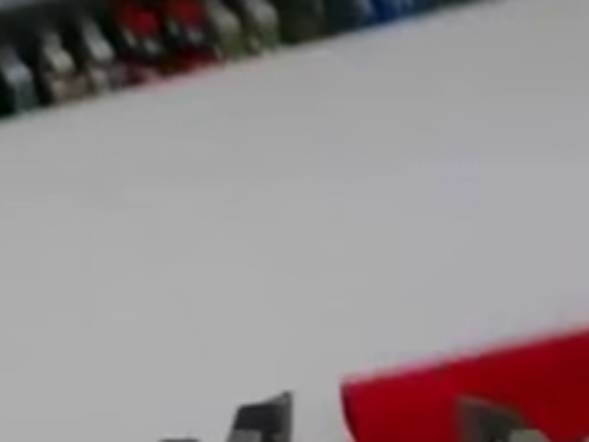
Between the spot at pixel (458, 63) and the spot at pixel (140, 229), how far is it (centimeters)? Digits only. 26.4
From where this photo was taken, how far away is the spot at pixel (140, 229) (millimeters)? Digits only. 443
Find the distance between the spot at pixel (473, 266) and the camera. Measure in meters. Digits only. 0.377
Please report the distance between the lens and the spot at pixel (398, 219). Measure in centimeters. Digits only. 41.8
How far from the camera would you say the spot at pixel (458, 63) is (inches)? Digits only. 22.6
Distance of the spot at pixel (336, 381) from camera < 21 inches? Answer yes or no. yes
